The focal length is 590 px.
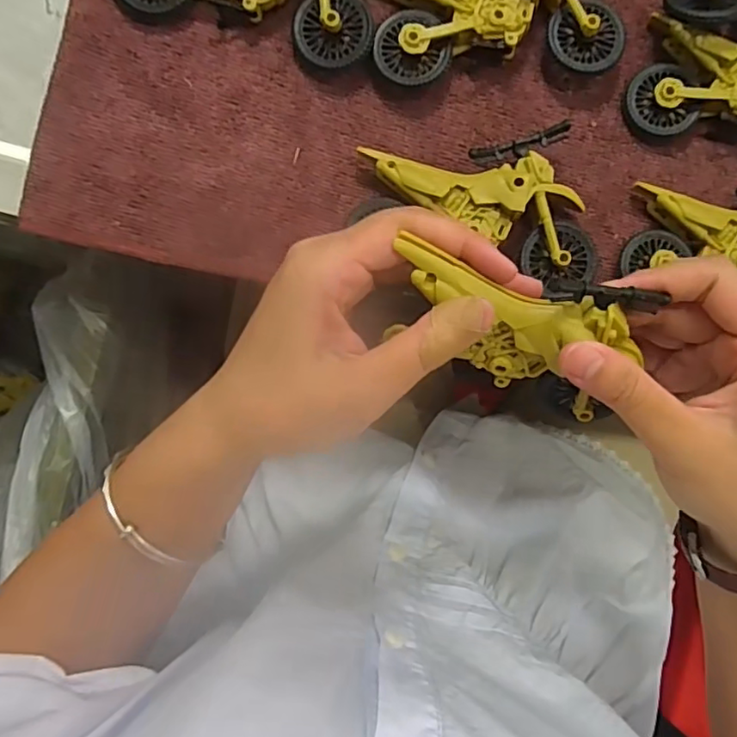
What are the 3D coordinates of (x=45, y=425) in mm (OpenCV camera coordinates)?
(-198, 36, 395)

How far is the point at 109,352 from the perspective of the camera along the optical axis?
1.341 feet

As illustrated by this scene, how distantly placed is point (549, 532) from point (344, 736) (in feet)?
0.71

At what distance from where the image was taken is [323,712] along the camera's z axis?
213 mm

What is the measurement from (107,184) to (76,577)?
0.572 ft

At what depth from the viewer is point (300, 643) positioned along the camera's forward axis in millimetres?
239

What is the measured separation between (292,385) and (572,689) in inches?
8.15

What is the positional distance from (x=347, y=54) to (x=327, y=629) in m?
0.26

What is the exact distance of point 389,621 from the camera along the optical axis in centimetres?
28.9

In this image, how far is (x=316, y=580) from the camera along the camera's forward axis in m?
0.29

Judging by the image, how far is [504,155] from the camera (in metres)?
0.27

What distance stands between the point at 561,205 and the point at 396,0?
0.12 m

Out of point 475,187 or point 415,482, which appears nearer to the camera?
point 475,187

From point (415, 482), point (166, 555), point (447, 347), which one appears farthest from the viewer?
point (415, 482)

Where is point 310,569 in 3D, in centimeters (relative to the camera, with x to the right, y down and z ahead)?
(-2.8, 10.1, 29.9)

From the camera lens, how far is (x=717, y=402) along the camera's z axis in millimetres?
201

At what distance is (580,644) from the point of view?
376 millimetres

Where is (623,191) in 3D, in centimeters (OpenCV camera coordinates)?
(12.8, -8.9, 28.2)

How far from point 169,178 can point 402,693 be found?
0.25m

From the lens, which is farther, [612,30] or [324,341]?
[612,30]

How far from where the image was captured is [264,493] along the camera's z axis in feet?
1.32

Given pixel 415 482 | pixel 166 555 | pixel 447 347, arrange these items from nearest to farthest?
pixel 447 347, pixel 166 555, pixel 415 482
